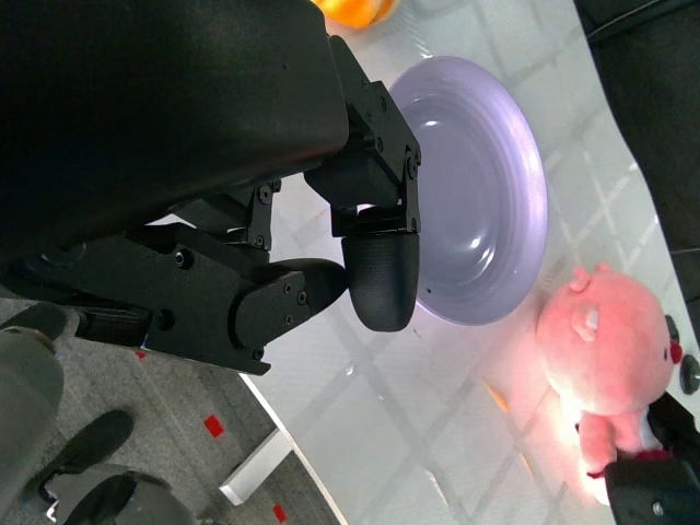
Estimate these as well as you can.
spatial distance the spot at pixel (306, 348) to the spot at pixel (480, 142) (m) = 0.23
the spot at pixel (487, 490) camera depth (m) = 0.37
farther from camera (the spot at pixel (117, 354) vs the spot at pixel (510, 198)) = spot at pixel (117, 354)
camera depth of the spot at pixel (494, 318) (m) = 0.34
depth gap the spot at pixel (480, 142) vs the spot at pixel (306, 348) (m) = 0.10
